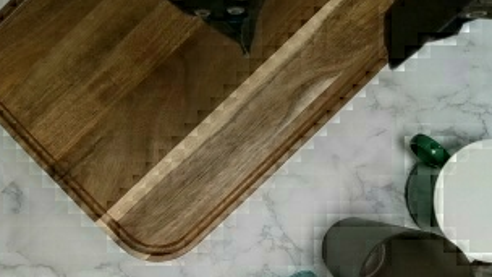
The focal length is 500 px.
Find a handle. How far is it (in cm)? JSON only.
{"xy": [428, 149], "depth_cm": 47.8}
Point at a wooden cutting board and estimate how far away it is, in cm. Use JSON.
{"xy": [157, 120], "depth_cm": 51.8}
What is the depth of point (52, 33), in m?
0.519
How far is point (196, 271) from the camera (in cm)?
53.3
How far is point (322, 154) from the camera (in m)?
0.535
